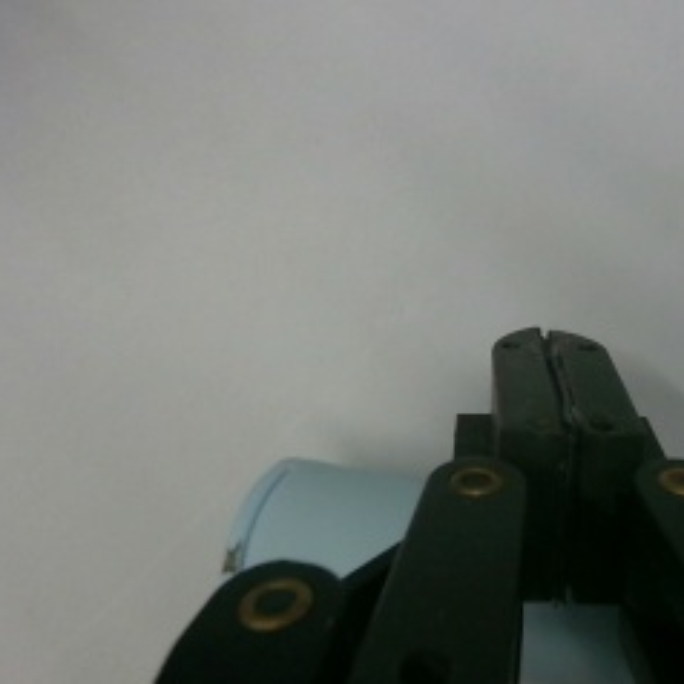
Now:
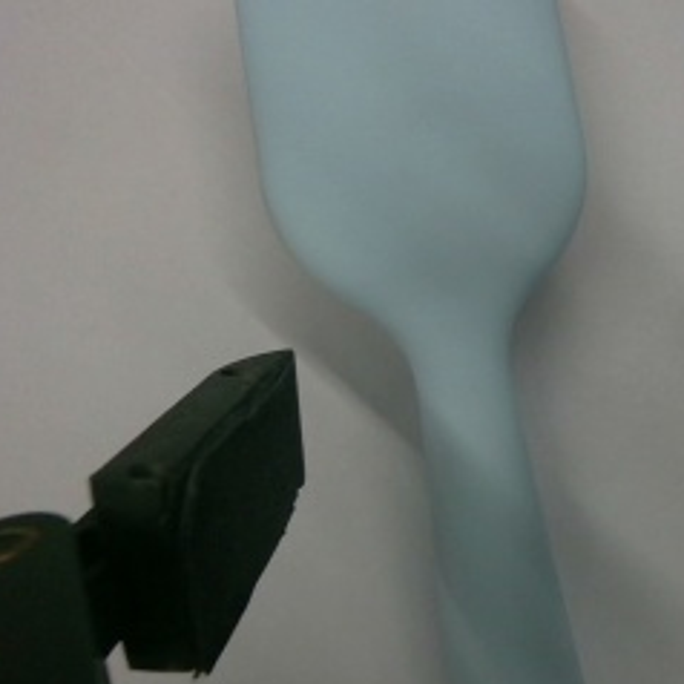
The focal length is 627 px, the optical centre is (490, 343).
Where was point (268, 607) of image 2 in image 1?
out of view
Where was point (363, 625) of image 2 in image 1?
out of view
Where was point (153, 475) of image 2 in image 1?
on the gripper
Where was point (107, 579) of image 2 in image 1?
on the gripper
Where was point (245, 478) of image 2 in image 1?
on the gripper
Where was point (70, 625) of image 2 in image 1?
on the gripper
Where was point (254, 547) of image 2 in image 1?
on the gripper
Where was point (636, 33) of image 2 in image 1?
out of view
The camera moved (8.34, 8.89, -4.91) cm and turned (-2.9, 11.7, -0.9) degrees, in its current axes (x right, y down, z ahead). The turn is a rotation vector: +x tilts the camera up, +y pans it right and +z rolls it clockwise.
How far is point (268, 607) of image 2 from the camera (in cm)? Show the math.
Same point in image 1: out of view, so can't triangulate
Depth by eye: about 14.6 cm
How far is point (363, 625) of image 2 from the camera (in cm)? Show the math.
Same point in image 1: out of view, so can't triangulate
Depth by eye: about 14.7 cm
